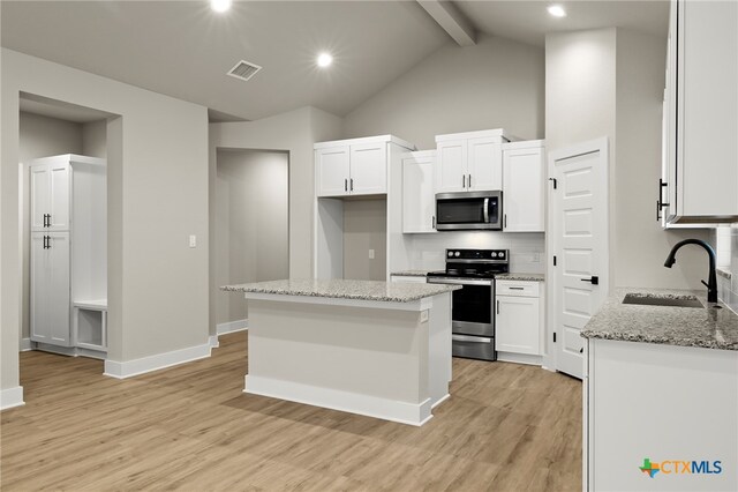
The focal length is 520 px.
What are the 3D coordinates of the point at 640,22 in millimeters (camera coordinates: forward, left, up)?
(4188, -2205, 1812)

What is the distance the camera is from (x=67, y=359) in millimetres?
5469

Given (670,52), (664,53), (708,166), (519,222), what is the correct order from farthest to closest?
1. (519,222)
2. (664,53)
3. (670,52)
4. (708,166)

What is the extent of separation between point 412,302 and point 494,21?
11.3 ft

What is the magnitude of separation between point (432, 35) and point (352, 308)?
3712mm

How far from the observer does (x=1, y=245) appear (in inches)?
150

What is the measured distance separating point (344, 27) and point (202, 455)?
4.00 meters

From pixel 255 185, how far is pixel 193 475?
5160 millimetres

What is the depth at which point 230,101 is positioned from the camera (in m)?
5.53

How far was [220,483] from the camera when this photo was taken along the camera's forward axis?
262 cm

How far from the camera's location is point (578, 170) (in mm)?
4676

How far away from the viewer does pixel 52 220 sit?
5734mm

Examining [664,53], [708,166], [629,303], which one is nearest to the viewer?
[708,166]

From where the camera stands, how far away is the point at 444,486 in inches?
102

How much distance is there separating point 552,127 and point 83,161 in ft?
16.1

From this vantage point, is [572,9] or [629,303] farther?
[572,9]

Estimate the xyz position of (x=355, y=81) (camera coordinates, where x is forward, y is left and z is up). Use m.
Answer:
(6.16, 0.16, 1.96)

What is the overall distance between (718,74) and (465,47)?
15.8 feet

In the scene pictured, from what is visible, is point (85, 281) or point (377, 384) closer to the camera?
point (377, 384)

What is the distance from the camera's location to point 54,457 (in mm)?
2959

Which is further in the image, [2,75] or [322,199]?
[322,199]

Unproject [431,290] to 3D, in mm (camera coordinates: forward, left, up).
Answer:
(3623, -442, -312)

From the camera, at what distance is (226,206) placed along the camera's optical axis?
7.00m
